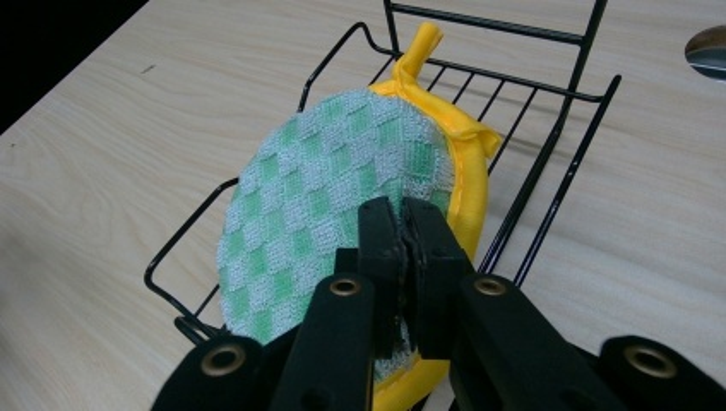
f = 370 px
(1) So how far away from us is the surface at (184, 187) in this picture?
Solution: 27.4 cm
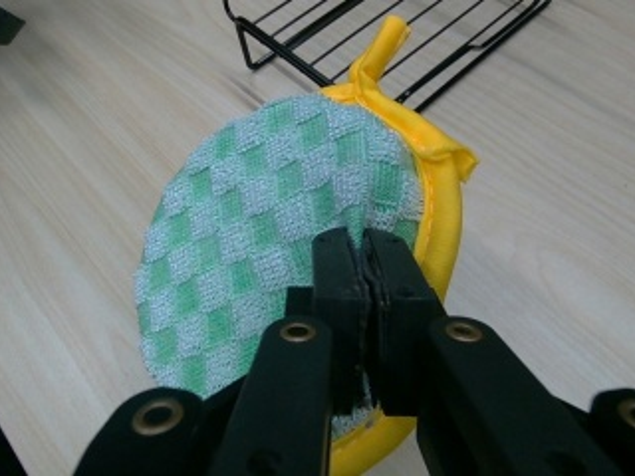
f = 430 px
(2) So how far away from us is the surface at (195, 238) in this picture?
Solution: 16.0 cm
